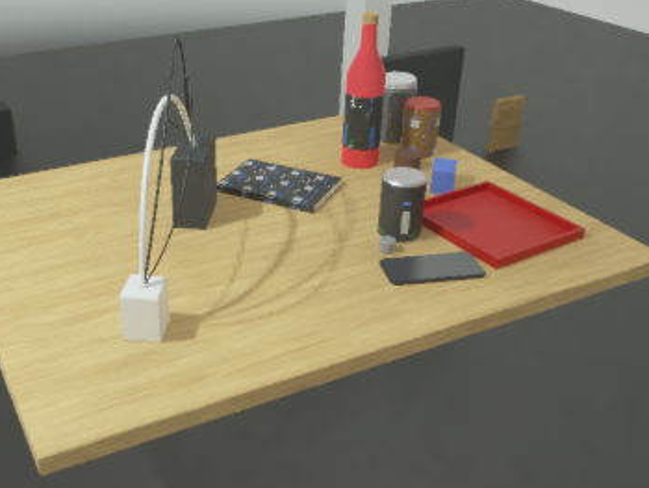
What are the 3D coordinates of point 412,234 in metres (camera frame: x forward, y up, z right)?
(1.387, 0.016, 0.146)

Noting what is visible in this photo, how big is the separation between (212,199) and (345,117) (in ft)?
1.14

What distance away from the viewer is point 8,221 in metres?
1.39

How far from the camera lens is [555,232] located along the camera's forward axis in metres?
1.44

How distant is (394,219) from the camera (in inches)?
53.94

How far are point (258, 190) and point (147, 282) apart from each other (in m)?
0.46

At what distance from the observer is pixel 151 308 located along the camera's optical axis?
1080mm

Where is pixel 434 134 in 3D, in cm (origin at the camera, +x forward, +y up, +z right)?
(169.5, 22.4, 22.3)

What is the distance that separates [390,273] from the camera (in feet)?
4.22

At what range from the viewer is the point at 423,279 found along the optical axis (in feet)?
4.19

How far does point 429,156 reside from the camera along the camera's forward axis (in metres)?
1.71

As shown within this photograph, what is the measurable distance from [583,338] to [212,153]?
180.7 cm

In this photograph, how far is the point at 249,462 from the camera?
86.38 inches

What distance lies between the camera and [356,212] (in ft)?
4.87

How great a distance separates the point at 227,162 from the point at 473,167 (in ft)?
1.64

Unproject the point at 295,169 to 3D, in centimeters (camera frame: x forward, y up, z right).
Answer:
(160.1, 14.6, -5.7)
